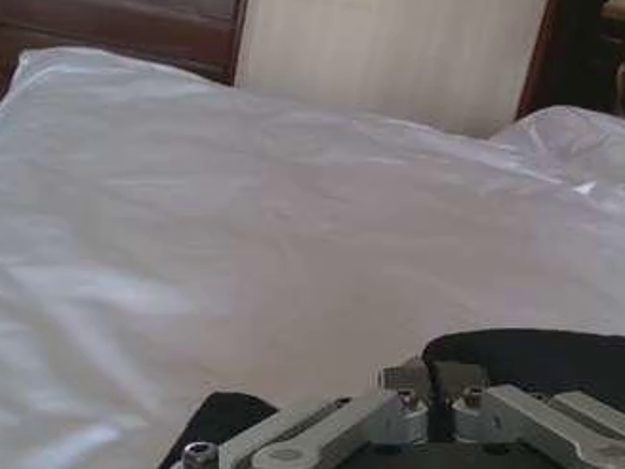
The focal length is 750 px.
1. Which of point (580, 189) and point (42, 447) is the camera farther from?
point (580, 189)
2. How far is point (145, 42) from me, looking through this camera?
298.5 centimeters
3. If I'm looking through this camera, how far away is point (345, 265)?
70.8 centimeters
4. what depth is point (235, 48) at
306.9 centimeters
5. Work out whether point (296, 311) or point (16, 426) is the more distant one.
point (296, 311)
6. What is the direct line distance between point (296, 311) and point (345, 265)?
12.8 centimeters
